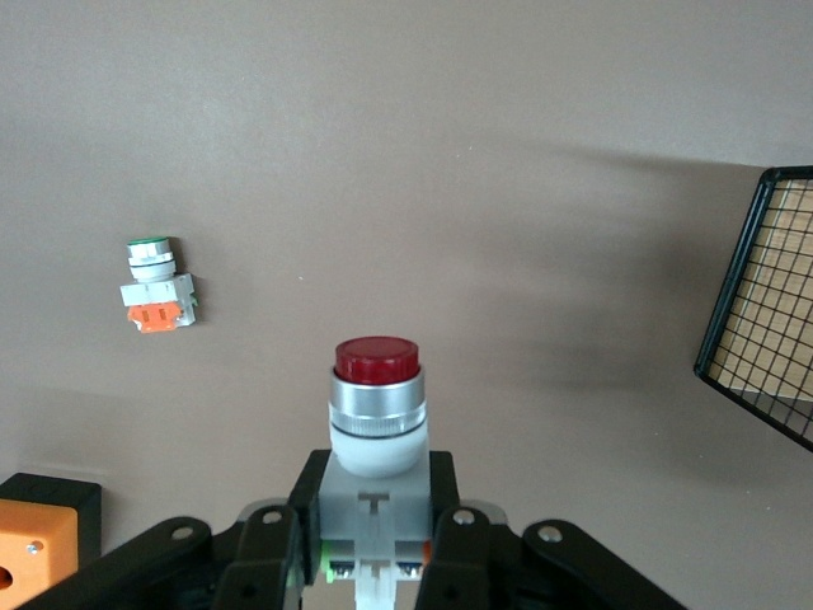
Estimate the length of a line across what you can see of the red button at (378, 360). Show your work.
Actual size ≈ 2.3 cm
Edges: (335, 360), (418, 360)
Size in the image = 418 - 335 = 83 px
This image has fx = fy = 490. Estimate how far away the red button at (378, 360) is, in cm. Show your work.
Depth = focal length · actual size / size in the image = 490 · 2.3 / 83 = 13.6 cm
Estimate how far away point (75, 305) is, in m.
0.361
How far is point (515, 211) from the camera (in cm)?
34.6
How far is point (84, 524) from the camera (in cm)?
38.5
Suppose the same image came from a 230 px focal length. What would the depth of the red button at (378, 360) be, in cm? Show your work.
Depth = focal length · actual size / size in the image = 230 · 2.3 / 83 = 6.4 cm
